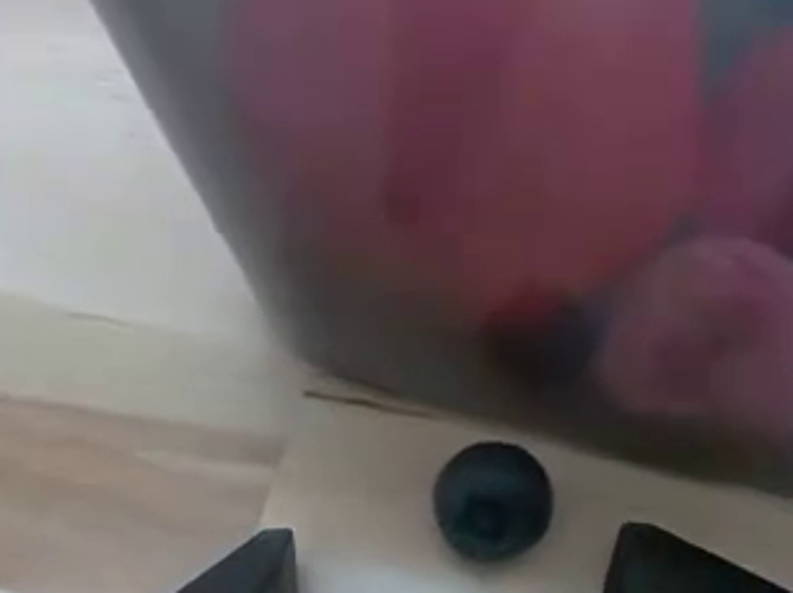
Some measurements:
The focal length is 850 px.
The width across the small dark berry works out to 15 millimetres.
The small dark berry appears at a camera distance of 106 millimetres.
